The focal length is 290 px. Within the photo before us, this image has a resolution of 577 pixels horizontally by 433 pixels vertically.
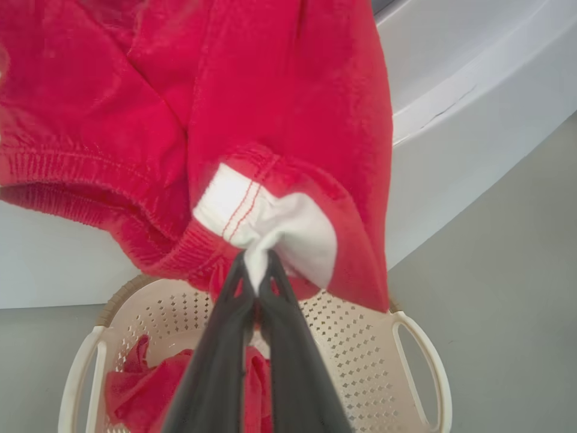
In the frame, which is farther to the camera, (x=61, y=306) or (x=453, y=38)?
(x=61, y=306)

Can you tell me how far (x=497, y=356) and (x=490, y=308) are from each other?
8.8 cm

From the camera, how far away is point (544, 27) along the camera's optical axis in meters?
0.175

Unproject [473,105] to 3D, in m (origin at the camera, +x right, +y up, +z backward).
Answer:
(0.128, 0.076, -0.216)

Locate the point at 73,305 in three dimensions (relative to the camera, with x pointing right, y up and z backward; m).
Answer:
(-0.297, -0.124, -0.366)

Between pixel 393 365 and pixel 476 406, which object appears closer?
pixel 393 365

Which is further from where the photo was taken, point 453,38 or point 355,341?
point 355,341

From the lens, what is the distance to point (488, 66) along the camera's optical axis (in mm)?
190

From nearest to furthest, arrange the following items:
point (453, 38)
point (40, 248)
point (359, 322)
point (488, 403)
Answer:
point (453, 38) < point (40, 248) < point (359, 322) < point (488, 403)

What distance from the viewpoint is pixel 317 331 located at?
385 mm

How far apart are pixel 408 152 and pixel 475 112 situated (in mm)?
50

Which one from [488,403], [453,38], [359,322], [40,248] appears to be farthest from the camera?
[488,403]

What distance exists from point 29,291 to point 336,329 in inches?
14.96

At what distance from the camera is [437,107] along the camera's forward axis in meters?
0.211

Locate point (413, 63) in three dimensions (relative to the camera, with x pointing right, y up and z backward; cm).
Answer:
(7.8, 9.6, -19.3)

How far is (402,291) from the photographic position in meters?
0.530

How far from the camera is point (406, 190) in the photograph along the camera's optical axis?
29.0 centimetres

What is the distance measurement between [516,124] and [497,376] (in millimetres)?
446

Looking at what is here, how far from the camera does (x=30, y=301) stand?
0.334m

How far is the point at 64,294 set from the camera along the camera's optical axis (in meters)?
0.334

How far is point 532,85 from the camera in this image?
0.212m

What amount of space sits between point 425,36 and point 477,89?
0.171ft

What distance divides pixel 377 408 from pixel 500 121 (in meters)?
0.293
